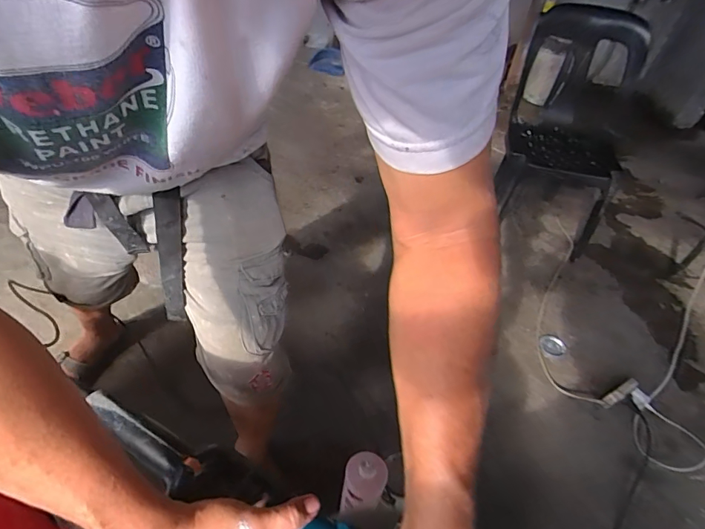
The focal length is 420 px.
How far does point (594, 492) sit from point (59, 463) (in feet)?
3.708

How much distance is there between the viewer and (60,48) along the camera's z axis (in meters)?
0.216

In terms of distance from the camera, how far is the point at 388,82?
0.772 feet

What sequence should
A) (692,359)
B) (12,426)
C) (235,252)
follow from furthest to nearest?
(692,359) > (235,252) > (12,426)

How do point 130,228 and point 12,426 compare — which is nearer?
point 12,426

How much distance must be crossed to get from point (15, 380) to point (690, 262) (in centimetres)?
204.4

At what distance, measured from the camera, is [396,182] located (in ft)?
0.961

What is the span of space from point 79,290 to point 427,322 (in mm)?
645

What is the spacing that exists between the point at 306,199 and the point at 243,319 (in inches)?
45.95

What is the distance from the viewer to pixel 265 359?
1.991 feet

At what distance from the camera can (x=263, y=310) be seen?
0.574 m

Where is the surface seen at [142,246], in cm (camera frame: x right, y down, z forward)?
(-28.6, -2.5, 56.9)

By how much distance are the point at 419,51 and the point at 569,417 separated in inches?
46.13

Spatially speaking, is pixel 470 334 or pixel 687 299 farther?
pixel 687 299

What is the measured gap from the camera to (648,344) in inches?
52.53

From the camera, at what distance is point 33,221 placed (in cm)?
60.2

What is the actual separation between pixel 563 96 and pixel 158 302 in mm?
1553

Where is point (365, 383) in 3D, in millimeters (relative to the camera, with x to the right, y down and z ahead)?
(34, 315, 1107)

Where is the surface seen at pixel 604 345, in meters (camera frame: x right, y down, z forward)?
(0.801, 0.258, 1.333)

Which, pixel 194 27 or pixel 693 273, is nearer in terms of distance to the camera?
pixel 194 27

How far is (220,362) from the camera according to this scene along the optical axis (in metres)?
0.592

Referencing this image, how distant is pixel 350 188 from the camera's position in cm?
181.6

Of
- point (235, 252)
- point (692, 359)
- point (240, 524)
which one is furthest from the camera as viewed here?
point (692, 359)
